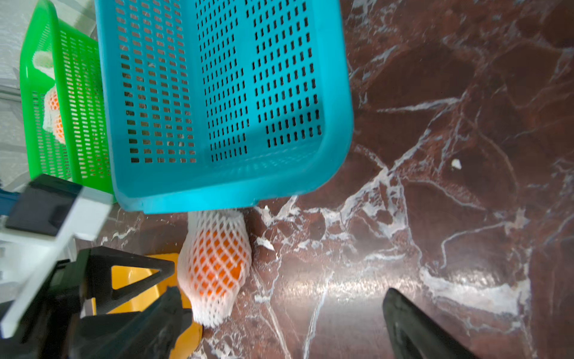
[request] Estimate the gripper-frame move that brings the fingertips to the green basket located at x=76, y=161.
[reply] Left: 0.322 m, down: 0.028 m, forward: 0.230 m
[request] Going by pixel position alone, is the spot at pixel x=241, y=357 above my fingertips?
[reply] No
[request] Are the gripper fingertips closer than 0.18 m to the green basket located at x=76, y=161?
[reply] No
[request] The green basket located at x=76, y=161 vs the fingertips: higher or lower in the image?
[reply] Higher
